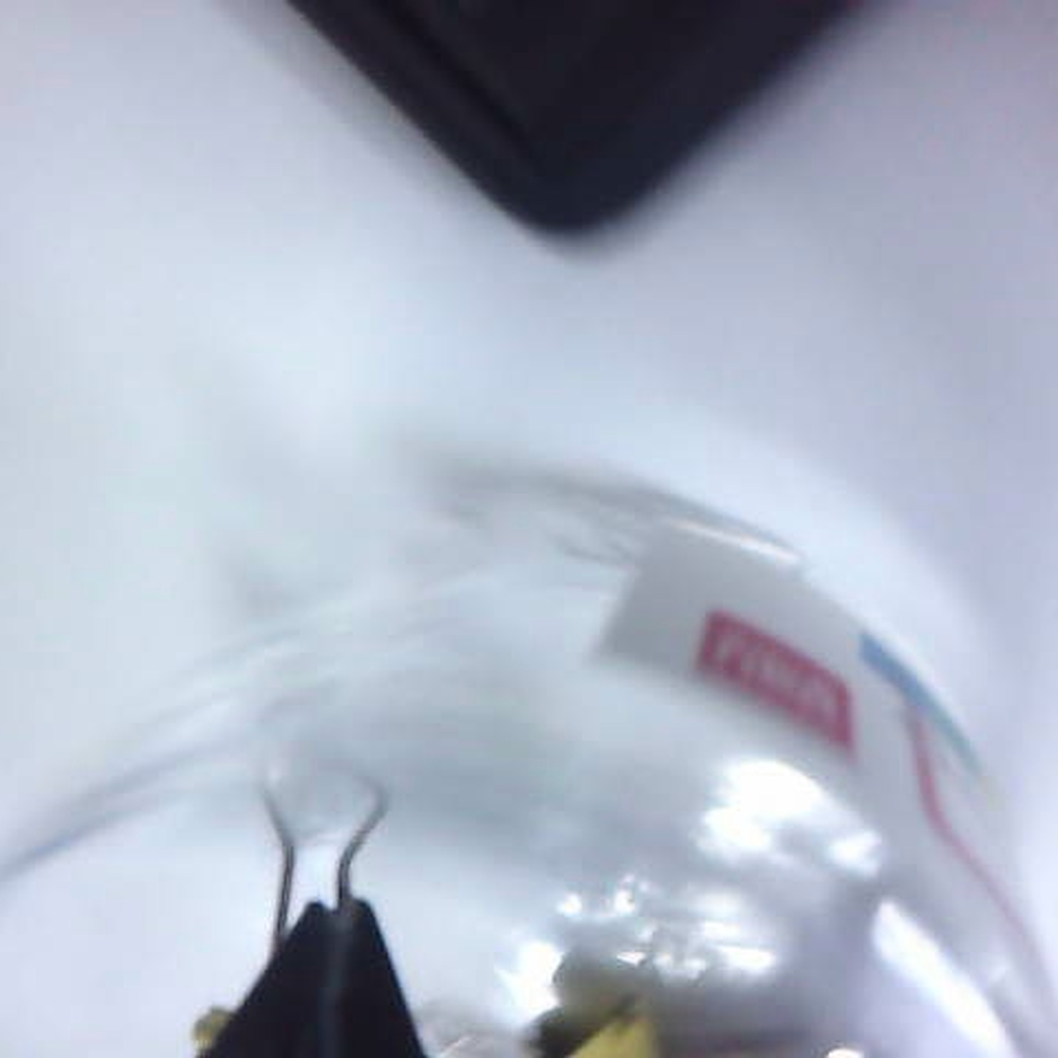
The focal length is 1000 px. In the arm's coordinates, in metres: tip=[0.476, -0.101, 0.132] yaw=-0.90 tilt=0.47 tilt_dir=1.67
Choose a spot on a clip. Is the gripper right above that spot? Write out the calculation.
Clip: pixel (325, 834)
Where the gripper would land: (498, 747)
Gap right in the image ≈ -0.027 m
Gap up in the image ≈ -0.019 m
Image right, in the arm's axes = (cos(yaw), sin(yaw)) = (cos(-0.90), sin(-0.90)) = (0.622, -0.783)
Image up, in the arm's axes = (-sin(yaw), cos(yaw)) = (0.783, 0.622)
Move = gap right × image right + gap up × image up = -0.027 × (0.622, -0.783) + (-0.019) × (0.783, 0.622) = (-0.032, 0.009) m
Target = tip + move = (0.476, -0.101) + (-0.032, 0.009) = (0.444, -0.092) m
Distance to move = √((-0.032)² + 0.009²) = 0.033 m
Lined up (within 0.02 m)? 0.033 ≥ 0.02, so no
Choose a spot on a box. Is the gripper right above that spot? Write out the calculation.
Box: pixel (754, 750)
Where the gripper would land: (498, 747)
Gap right in the image ≈ 0.032 m
Gap up in the image ≈ 0.007 m
Image right, in the arm's axes = (cos(yaw), sin(yaw)) = (cos(-0.90), sin(-0.90)) = (0.622, -0.783)
Image up, in the arm's axes = (-sin(yaw), cos(yaw)) = (0.783, 0.622)
Move = gap right × image right + gap up × image up = 0.032 × (0.622, -0.783) + 0.007 × (0.783, 0.622) = (0.025, -0.021) m
Target = tip + move = (0.476, -0.101) + (0.025, -0.021) = (0.501, -0.122) m
Distance to move = √(0.025² + (-0.021)²) = 0.033 m
Lined up (within 0.02 m)? 0.033 ≥ 0.02, so no
